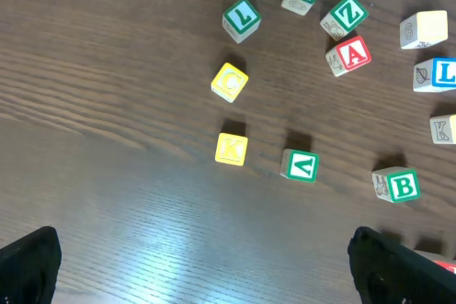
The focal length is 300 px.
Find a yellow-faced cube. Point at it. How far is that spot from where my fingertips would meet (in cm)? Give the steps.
Where the fingertips would meet: pixel (198, 244), depth ≈ 9.5 cm
Yellow-faced cube: pixel (229, 83), depth ≈ 31.2 cm
Ahead = object depth − fingertip depth = 31.2 − 9.5 = 21.7 cm
Right of the fingertips ≈ 3.0 cm
Down from the fingertips ≈ -9.2 cm
Distance = √(ahead² + right² + down²) = √(21.7² + 3.0² + (-9.2)²) = 23.8 cm
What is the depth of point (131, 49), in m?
0.346
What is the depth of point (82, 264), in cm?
35.0
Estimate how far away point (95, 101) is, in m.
0.348
